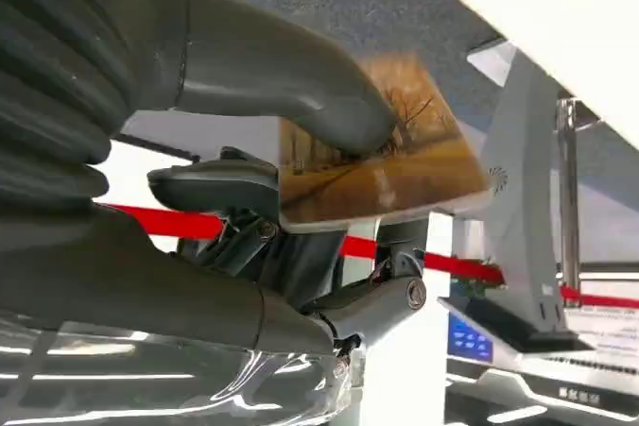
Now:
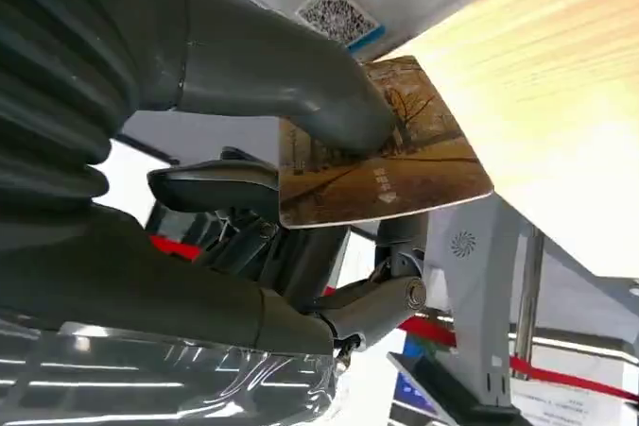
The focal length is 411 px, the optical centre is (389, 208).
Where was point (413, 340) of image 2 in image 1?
[459, 283]
